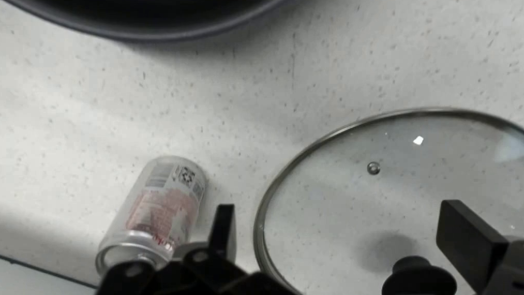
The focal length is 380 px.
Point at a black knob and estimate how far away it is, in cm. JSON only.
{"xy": [418, 279], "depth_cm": 29.5}
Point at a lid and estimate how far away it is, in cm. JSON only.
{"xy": [348, 210], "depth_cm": 34.7}
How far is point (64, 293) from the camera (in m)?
0.415
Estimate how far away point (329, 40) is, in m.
0.260
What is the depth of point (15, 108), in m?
0.304
